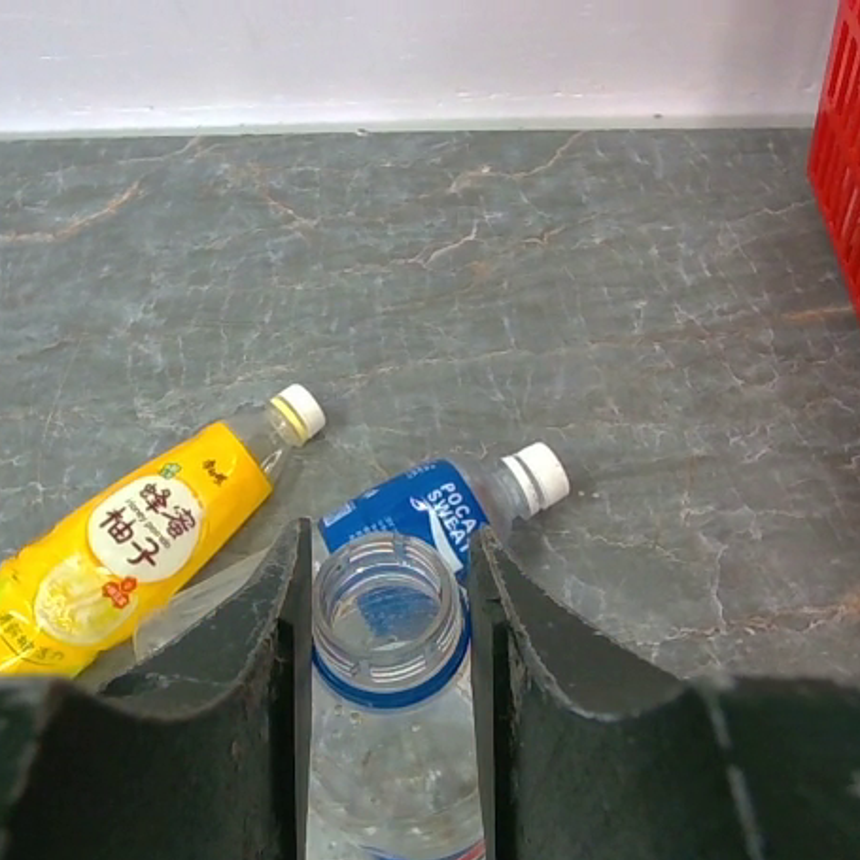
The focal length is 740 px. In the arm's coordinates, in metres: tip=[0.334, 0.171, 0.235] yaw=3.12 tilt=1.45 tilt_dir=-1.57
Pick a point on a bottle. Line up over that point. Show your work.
Bottle: at (72, 596)
Spot straight below the gripper: (493, 752)
Error right in the image ≈ -0.185 m
Error up in the image ≈ 0.067 m
Image right, in the arm's axes = (cos(yaw), sin(yaw)) = (cos(3.12), sin(3.12)) = (-1.000, 0.022)
Image up, in the arm's axes = (-sin(yaw), cos(yaw)) = (-0.022, -1.000)
Move = error right × image right + error up × image up = -0.185 × (-1.000, 0.022) + 0.067 × (-0.022, -1.000) = (0.184, -0.071) m
New position = tip + move = (0.334, 0.171) + (0.184, -0.071) = (0.518, 0.100) m
Distance to move = √(0.184² + (-0.071)²) = 0.197 m
Lined up before the move (within 0.02 m)? 0.197 ≥ 0.02, so no
